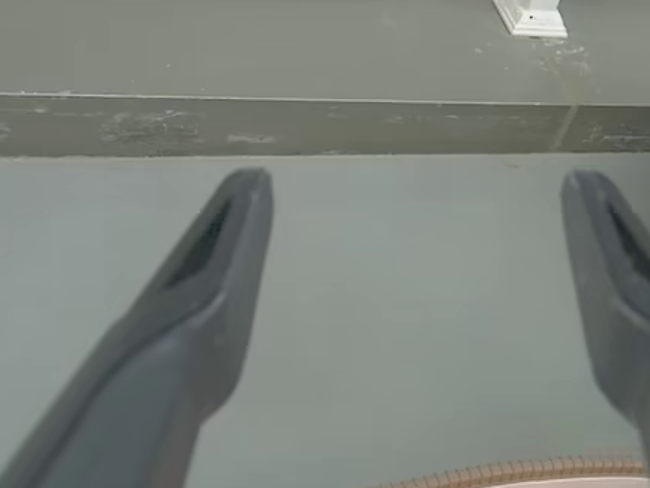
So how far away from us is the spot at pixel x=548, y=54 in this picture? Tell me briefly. Roughly 79.0 cm from the viewpoint.
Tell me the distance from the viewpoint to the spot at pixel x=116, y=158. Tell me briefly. Depth: 70.0 cm.
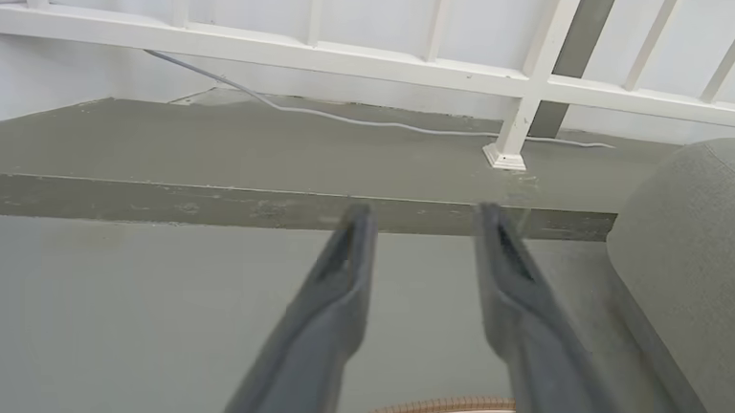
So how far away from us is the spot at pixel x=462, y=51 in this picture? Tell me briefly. Roughly 100.1 cm from the viewpoint.
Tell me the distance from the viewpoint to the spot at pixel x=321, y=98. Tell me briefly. Depth: 102.9 cm.
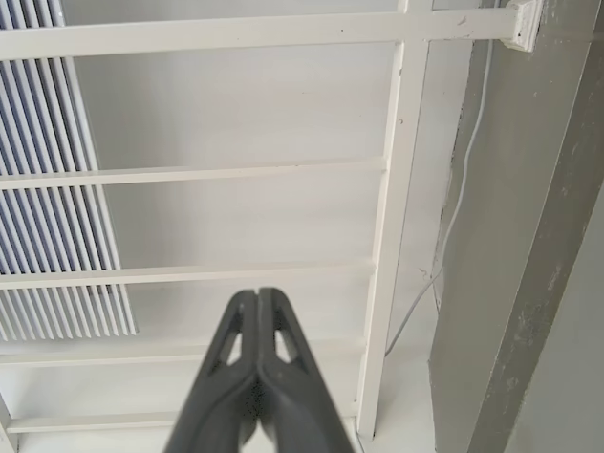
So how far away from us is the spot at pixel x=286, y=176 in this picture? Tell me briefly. Roughly 104.2 cm from the viewpoint.
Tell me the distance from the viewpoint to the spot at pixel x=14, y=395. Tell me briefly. Depth: 98.9 cm.
